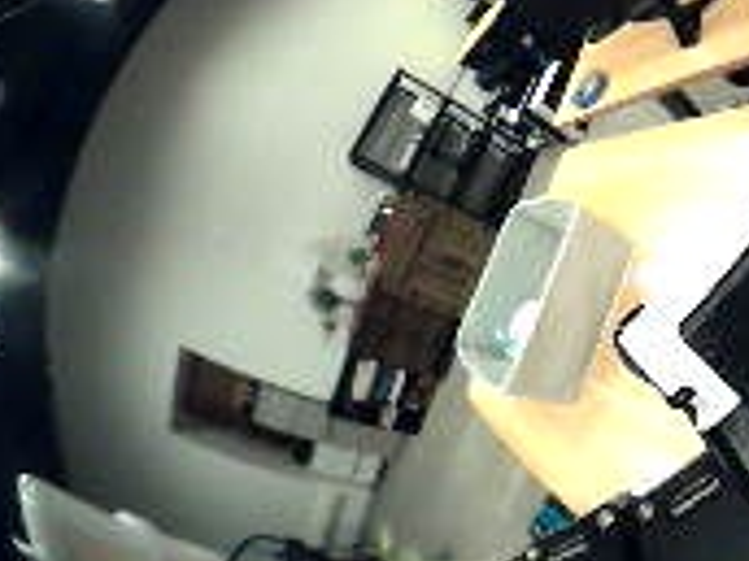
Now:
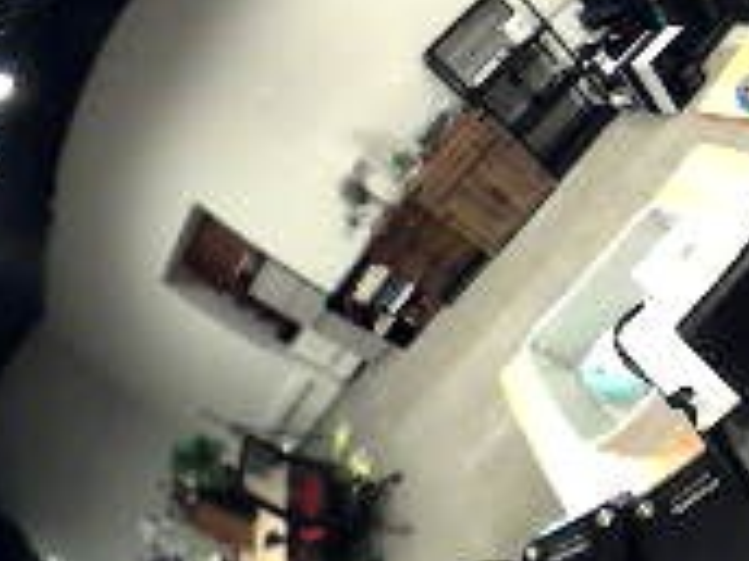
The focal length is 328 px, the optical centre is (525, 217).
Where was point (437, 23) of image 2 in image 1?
[353, 128]
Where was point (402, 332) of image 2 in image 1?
[408, 419]
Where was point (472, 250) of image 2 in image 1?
[447, 320]
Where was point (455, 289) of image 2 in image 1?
[443, 361]
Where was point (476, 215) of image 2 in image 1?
[439, 285]
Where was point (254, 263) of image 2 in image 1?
[251, 392]
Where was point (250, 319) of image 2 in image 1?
[263, 448]
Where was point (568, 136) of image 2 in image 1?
[498, 189]
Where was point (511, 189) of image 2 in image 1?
[462, 252]
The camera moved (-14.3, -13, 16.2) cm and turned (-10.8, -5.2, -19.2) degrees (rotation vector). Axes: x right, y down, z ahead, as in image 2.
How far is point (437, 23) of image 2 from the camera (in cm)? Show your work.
Match in image 1: (353, 128)
Lens distortion: too large to triangulate
Estimated depth ≈ 222.6 cm
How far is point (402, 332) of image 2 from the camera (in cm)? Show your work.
Match in image 1: (408, 419)
Lens distortion: too large to triangulate
Estimated depth ≈ 269.1 cm
